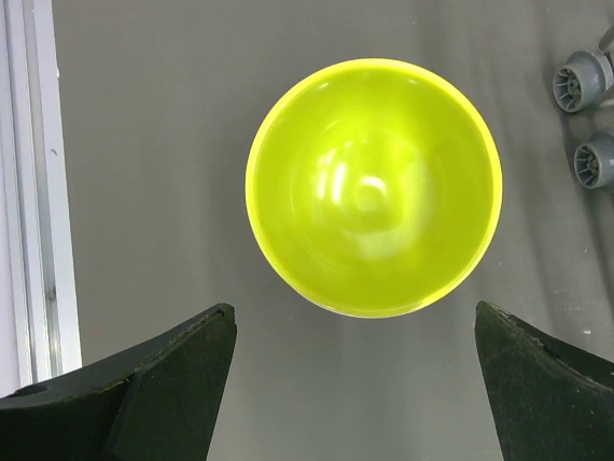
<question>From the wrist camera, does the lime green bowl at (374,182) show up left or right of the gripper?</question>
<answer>right</answer>
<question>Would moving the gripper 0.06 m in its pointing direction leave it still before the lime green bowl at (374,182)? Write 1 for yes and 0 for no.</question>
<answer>1</answer>
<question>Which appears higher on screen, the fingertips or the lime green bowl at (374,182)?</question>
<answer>the lime green bowl at (374,182)</answer>
